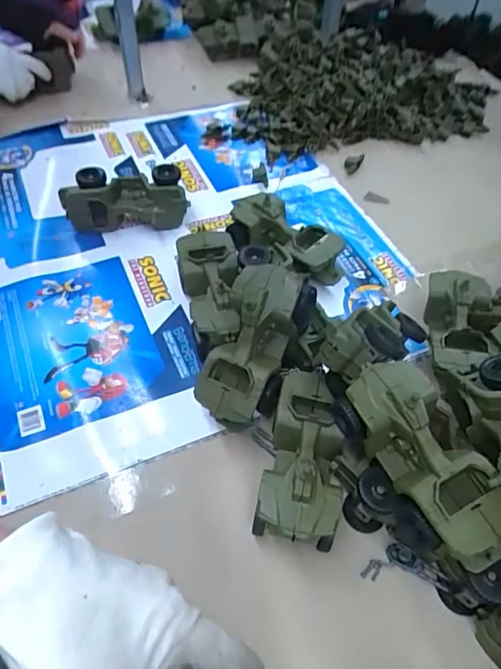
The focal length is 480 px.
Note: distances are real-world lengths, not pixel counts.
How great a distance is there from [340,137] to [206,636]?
910mm

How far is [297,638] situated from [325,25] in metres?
1.19

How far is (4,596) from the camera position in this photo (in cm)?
21.8

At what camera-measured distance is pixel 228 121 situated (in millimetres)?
967

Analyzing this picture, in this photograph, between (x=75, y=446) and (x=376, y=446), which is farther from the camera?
(x=75, y=446)

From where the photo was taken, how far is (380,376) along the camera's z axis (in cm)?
46.4

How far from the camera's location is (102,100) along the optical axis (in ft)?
3.26

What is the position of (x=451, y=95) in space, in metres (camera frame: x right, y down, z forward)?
(0.417, -0.494, 1.004)

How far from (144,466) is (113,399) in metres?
0.10

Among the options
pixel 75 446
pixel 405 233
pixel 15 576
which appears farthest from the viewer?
pixel 405 233

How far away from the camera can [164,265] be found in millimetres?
740

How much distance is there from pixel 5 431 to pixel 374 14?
114.6cm

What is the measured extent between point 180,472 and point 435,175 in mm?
661

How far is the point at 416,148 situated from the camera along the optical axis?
94.1 centimetres

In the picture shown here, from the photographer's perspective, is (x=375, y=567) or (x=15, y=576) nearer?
(x=15, y=576)

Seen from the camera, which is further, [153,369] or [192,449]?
[153,369]

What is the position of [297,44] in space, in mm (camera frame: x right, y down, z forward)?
(100, -615, 1026)

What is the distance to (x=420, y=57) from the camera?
39.46 inches

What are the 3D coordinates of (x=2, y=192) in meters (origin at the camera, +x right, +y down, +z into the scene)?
(-0.412, -0.236, 0.805)

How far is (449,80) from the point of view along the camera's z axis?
102.5 centimetres

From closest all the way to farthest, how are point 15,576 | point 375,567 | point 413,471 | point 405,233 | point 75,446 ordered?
1. point 15,576
2. point 413,471
3. point 375,567
4. point 75,446
5. point 405,233

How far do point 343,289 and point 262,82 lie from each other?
0.58 metres

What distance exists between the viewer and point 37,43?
997 millimetres
